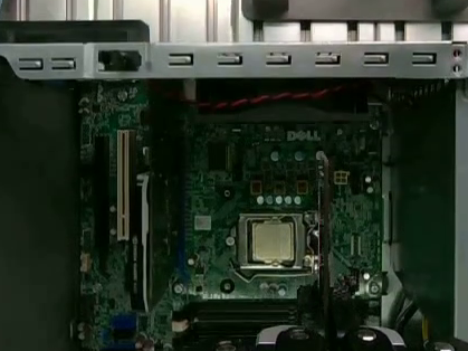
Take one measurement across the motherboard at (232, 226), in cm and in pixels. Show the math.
True size ~ 24.2 cm
Edge pixels: (82, 226), (382, 226)
Size in the image = 382 - 82 = 300 px
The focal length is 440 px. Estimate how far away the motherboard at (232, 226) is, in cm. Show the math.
Depth = focal length * true size / size in the image = 440 * 24.2 / 300 = 35.5 cm
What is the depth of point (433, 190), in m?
0.250
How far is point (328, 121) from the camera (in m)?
0.329
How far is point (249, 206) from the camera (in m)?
0.355
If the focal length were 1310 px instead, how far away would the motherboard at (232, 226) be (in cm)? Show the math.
Depth = focal length * true size / size in the image = 1310 * 24.2 / 300 = 105.7 cm
